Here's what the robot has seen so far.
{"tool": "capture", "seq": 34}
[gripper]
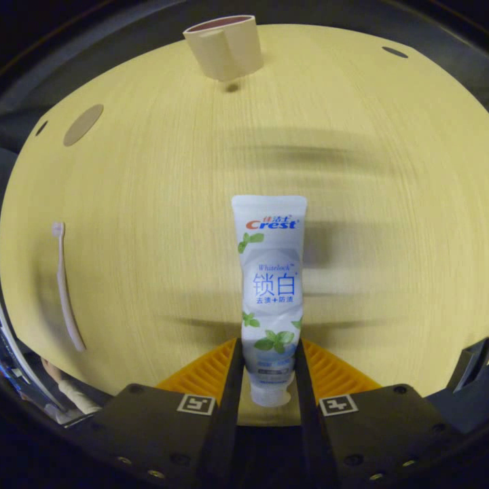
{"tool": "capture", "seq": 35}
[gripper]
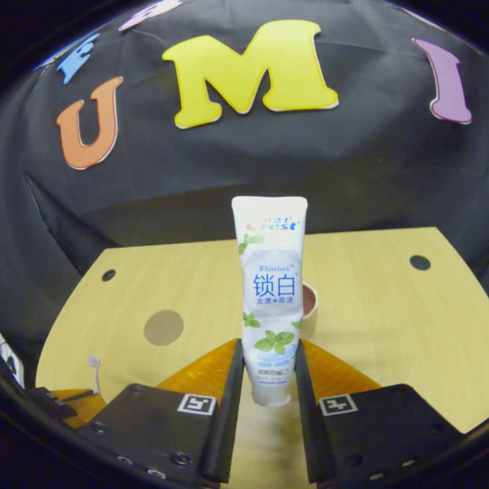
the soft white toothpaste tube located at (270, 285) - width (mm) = 32
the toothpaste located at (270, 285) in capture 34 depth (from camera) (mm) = 116
